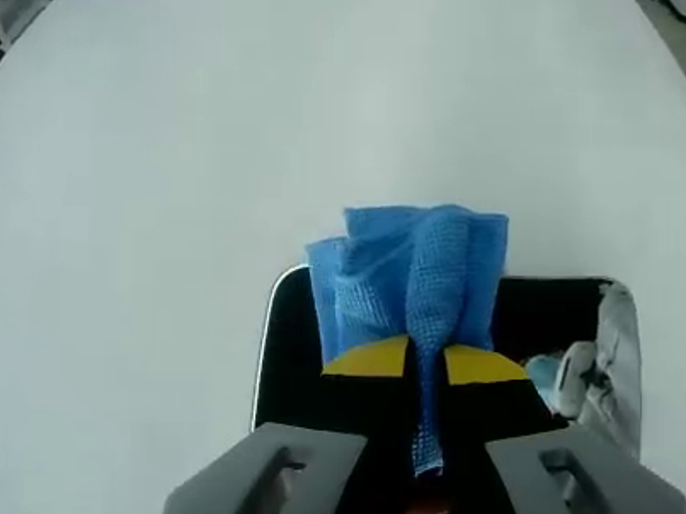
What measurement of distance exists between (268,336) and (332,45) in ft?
0.630

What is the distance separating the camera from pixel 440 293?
11.8cm

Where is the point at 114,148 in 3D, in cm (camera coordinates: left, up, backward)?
(17.7, 7.0, -22.4)

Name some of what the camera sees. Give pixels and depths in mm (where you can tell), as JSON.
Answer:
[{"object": "blue cleaning cloth", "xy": [411, 261], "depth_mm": 124}, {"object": "small dark mirror", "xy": [293, 348]}, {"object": "white table", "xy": [283, 85], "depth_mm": 210}]

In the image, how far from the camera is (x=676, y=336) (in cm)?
11.3

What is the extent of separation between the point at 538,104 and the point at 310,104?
13.6 cm

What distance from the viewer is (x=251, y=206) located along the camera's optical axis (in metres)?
0.181

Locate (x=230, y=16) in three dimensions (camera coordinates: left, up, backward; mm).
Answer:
(114, 207, -262)

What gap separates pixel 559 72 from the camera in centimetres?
17.9

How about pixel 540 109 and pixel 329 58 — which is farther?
pixel 329 58

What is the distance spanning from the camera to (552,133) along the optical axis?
0.538 feet

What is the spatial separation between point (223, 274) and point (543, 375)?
14.9cm

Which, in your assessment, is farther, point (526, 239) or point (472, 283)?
point (526, 239)

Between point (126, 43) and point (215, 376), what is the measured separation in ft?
1.167

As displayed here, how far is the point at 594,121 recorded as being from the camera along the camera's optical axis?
162mm

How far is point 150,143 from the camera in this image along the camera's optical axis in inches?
8.51

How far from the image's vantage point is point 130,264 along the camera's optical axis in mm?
184

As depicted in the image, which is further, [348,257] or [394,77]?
[394,77]
